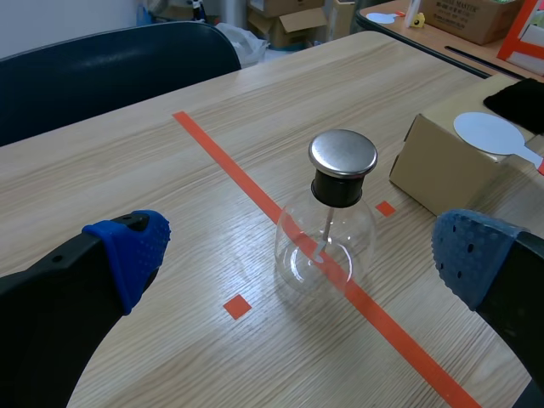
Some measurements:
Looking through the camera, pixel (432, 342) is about three hundred six millimetres away.
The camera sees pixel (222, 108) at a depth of five hundred thirty-seven millimetres.
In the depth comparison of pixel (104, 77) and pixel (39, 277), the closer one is pixel (39, 277).
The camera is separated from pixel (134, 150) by four hundred sixty-two millimetres.
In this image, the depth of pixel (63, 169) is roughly four hundred thirty-four millimetres.
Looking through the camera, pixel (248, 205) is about four hundred five millimetres away.
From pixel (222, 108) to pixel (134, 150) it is one hundred fifty-six millimetres.
